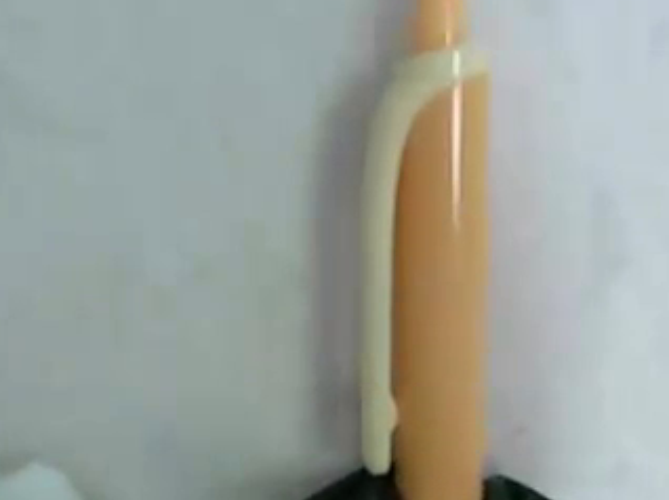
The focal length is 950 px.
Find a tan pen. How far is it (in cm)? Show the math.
Location: (430, 221)
Edge pixels: (365, 398), (484, 398)
Apparent span = 484 − 365 = 119 px
Real span ≈ 1.5 cm
Depth = focal length × real span / apparent span = 950 × 1.5 / 119 = 12.0 cm
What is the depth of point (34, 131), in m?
0.107
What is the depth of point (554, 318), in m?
0.120
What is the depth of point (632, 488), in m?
0.127
